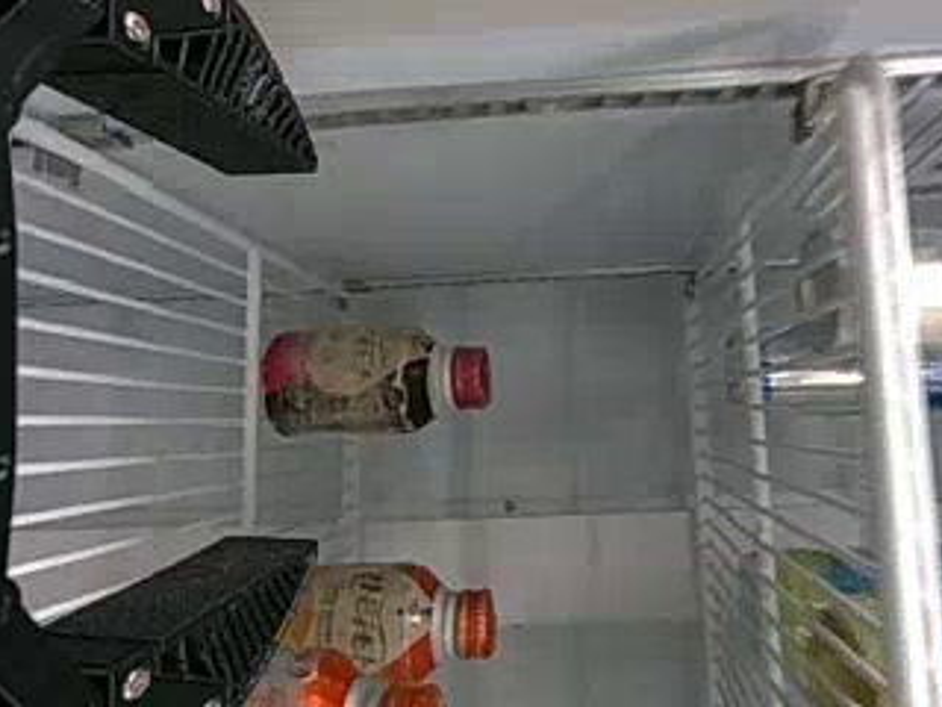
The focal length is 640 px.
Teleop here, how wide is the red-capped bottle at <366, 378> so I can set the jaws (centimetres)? Just about 6 cm.
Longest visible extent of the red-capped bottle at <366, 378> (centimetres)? 13 cm or so.
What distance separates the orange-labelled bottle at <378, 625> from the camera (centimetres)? Close to 34 cm.
